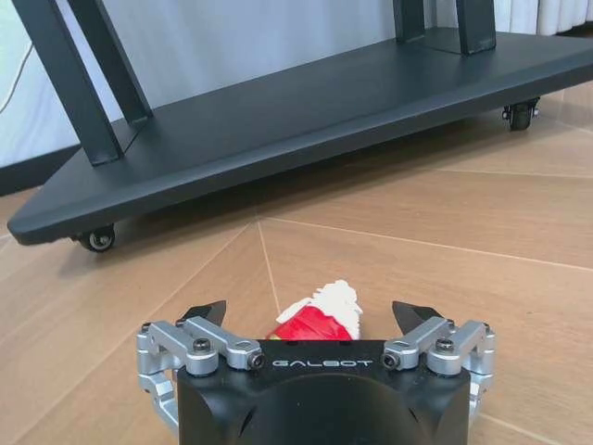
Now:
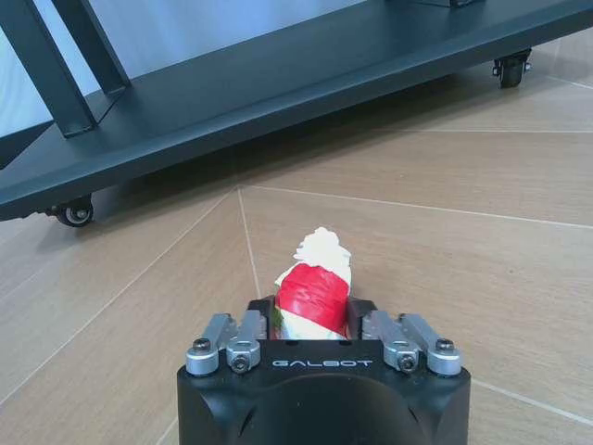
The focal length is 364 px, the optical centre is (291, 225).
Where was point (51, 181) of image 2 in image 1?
[81, 208]
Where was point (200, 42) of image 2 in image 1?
[220, 76]
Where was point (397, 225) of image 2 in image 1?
[416, 263]
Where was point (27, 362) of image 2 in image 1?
[53, 387]
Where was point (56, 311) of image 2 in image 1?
[81, 337]
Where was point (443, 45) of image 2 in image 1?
[457, 92]
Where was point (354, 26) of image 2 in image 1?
[369, 67]
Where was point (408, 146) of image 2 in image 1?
[422, 184]
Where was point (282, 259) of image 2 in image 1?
[303, 292]
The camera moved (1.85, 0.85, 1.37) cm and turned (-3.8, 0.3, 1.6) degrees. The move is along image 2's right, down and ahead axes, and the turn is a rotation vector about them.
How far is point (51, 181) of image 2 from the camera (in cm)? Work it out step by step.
Same point in image 1: (81, 208)
Lens distortion: small
With the camera's turn undone = (81, 208) rotated by (3.8, -0.3, -1.6) degrees = (77, 190)
Shift in x = 77 - 51 = 26 px
Pixels from centre = 77 - 291 = -214 px
Depth = (focal length * move right - pixels from centre * move ahead) / shift = (364 * 1.85 - (-214) * 1.37) / 26 = (673.4 - (-293.18)) / 26 = 966.58 / 26 = 37.2 cm
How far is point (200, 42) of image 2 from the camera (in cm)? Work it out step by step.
Same point in image 1: (220, 76)
Lens distortion: small
With the camera's turn undone = (220, 76) rotated by (3.8, -0.3, -1.6) degrees = (211, 49)
Shift in x = 211 - 200 = 11 px
Pixels from centre = 211 - 291 = -80 px
Depth = (focal length * move right - pixels from centre * move ahead) / shift = (364 * 1.85 - (-80) * 1.37) / 11 = (673.4 - (-109.6)) / 11 = 783 / 11 = 71.2 cm
